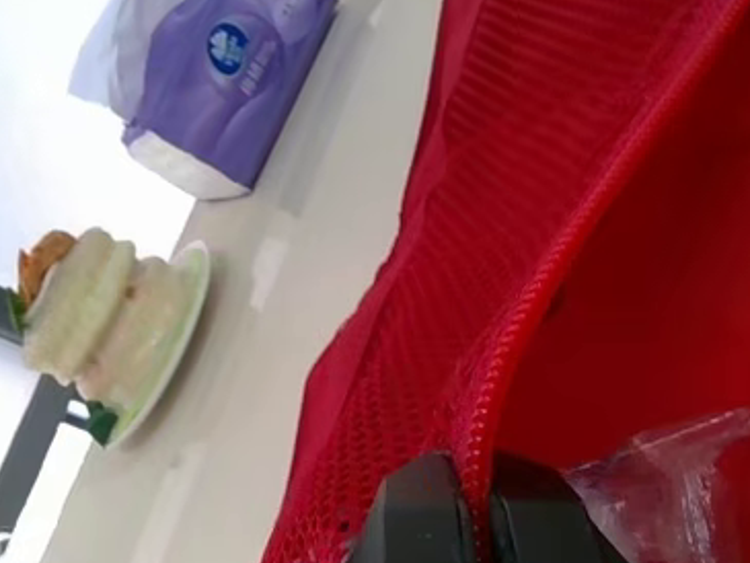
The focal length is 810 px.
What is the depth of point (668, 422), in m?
0.118
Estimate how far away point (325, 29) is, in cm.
44.3
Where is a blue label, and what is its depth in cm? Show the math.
Position in the image: (229, 42)
Opposite edges: (228, 23), (228, 74)
Span in the image = 74 - 23 = 51 px
True span ≈ 2.6 cm
Depth = focal length * true span / span in the image = 810 * 2.6 / 51 = 41.3 cm
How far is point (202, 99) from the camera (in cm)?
41.9
